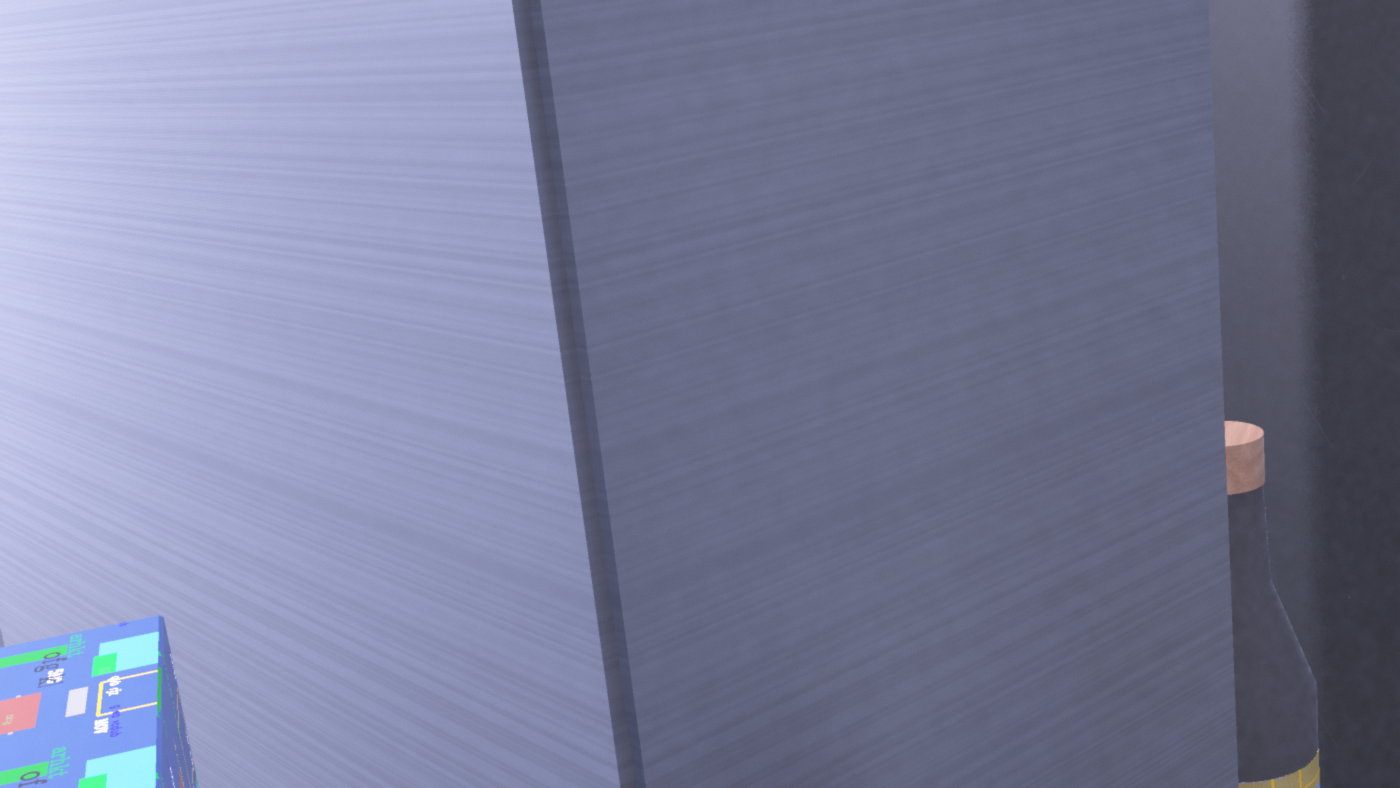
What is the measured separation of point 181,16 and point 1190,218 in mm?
239

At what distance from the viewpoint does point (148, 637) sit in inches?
13.06

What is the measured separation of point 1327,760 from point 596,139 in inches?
31.73

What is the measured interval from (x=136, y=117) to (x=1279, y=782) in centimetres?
42.6

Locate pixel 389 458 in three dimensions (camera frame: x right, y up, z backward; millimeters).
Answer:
(-66, -14, -365)

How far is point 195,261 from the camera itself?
41.9 centimetres

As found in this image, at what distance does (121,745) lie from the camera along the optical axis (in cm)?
28.4

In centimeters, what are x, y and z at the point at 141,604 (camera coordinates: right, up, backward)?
(-16.7, -6.3, -51.6)

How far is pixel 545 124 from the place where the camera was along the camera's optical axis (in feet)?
0.970

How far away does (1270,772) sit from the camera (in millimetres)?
590

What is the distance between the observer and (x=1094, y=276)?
1.282 feet

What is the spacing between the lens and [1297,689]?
0.590m

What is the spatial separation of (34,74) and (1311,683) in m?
0.455

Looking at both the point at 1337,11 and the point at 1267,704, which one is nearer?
the point at 1267,704

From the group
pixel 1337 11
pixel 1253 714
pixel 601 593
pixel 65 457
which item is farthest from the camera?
pixel 1337 11

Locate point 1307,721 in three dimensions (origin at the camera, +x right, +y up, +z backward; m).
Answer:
(0.209, -0.113, -0.594)

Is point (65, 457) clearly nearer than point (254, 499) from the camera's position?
No

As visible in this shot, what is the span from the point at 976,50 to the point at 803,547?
10.9cm

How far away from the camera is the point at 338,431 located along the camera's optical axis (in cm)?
38.1

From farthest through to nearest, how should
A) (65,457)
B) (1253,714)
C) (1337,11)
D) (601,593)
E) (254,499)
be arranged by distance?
1. (1337,11)
2. (1253,714)
3. (65,457)
4. (254,499)
5. (601,593)

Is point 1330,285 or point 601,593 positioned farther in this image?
point 1330,285

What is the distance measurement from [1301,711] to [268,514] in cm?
36.2

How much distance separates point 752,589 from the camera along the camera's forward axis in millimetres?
336
